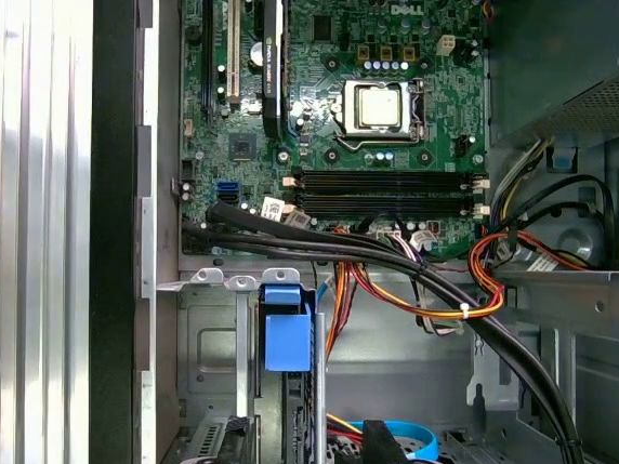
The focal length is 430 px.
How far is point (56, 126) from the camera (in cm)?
35.4
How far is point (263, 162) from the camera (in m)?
0.338
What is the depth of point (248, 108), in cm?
33.7
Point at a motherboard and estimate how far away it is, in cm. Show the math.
Position in the image: (333, 113)
Endpoints: (182, 128), (484, 128)
Size in the image = 484 − 182 = 302 px
True size ≈ 24.2 cm
Depth = focal length × true size / size in the image = 430 × 24.2 / 302 = 34.5 cm
